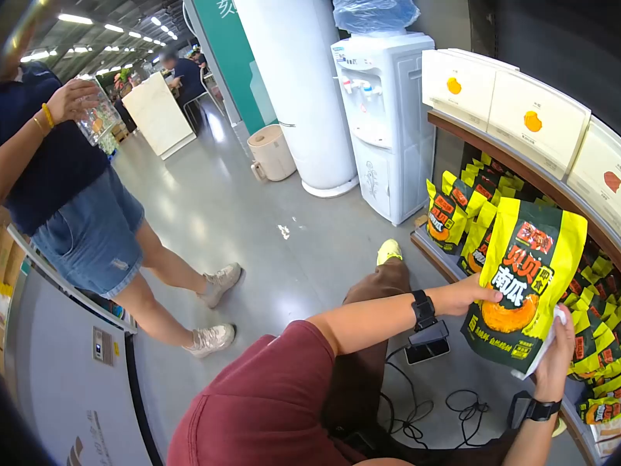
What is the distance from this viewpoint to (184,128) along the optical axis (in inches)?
88.53

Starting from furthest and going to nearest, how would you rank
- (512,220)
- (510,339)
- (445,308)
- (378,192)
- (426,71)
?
(378,192) > (426,71) > (445,308) > (512,220) > (510,339)

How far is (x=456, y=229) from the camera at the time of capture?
0.663m

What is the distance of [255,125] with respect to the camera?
1497mm

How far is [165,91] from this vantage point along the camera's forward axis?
1863 mm

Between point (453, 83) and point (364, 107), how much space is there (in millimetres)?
425

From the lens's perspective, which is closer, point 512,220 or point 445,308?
point 512,220

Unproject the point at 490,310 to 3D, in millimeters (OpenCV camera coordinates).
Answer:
(282, 128, 285)

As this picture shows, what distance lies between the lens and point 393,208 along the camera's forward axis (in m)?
0.972

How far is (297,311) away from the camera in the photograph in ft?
3.120

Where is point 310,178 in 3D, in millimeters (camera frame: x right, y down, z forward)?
(0, -289, 1256)

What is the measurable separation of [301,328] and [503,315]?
308mm

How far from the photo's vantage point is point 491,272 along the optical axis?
308 millimetres

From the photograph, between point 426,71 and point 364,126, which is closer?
point 426,71

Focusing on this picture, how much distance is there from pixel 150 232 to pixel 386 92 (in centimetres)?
92.6

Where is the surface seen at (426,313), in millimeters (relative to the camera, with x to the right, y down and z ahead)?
(193, 138, 354)

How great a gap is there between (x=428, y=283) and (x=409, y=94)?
27.30 inches

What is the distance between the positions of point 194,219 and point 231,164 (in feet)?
1.988

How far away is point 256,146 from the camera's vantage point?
53.15 inches

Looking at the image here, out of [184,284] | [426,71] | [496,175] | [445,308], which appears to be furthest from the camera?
[184,284]

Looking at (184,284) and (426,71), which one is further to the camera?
(184,284)

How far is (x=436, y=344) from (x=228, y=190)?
1676mm

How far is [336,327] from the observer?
0.354m
